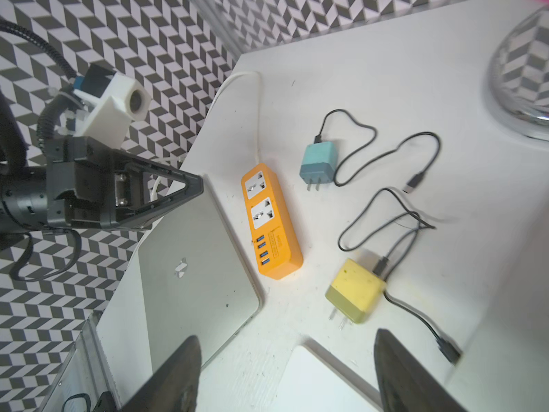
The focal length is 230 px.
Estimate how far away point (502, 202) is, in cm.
19.8
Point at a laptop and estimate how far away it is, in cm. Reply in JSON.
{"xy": [202, 298], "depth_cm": 33.7}
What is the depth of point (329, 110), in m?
0.349
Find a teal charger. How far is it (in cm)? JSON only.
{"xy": [319, 159], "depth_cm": 29.7}
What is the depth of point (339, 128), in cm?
32.7
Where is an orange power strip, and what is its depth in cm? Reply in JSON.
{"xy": [278, 252], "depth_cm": 27.4}
